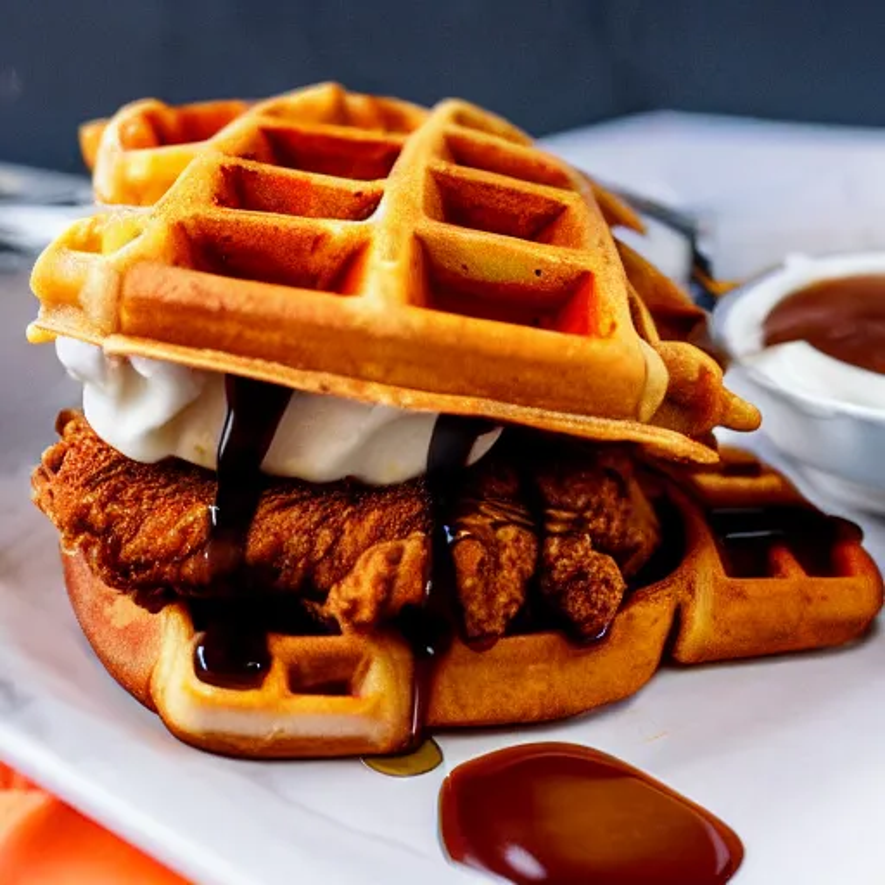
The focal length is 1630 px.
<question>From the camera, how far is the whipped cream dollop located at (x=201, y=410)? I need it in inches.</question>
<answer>It's 11.3 in away.</answer>
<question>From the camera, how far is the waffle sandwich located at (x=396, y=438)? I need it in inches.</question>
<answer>It's 11.4 in away.</answer>
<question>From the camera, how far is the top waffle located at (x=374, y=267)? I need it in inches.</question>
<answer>It's 11.0 in away.</answer>
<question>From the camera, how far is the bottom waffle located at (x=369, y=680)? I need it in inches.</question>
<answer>It's 11.3 in away.</answer>
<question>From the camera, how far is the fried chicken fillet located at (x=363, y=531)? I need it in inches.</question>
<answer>It's 11.2 in away.</answer>
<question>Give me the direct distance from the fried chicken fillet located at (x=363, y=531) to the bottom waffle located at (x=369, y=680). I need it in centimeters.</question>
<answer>It's about 2.7 cm.</answer>
